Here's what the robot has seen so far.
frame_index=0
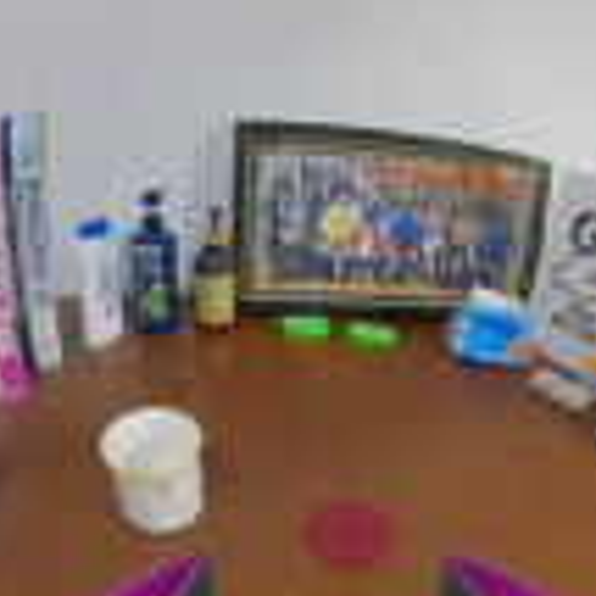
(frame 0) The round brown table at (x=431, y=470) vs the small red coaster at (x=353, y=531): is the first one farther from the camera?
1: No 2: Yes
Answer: 2
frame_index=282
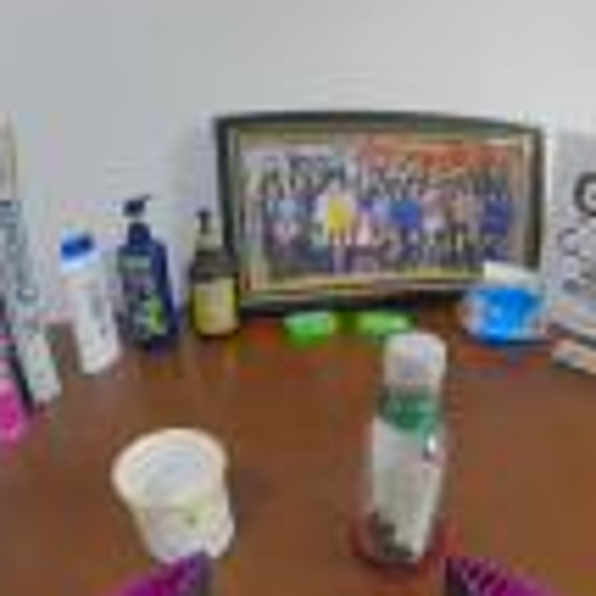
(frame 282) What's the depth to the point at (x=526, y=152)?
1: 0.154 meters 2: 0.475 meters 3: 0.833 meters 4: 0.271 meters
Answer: 3
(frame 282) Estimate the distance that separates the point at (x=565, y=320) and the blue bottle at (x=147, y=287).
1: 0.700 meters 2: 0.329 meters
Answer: 1
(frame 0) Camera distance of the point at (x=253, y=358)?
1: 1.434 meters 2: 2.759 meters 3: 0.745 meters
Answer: 3
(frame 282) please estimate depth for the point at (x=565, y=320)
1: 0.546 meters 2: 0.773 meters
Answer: 2
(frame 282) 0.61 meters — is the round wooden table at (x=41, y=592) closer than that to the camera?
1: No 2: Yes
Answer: 2
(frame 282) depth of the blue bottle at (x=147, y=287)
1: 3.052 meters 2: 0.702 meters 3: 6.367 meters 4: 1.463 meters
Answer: 2
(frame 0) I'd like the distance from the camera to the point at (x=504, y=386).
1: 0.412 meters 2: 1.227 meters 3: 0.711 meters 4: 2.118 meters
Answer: 3
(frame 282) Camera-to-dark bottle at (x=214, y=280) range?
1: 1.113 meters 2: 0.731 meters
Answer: 2
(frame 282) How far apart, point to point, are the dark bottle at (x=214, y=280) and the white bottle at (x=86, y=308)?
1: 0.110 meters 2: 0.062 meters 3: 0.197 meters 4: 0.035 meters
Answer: 3
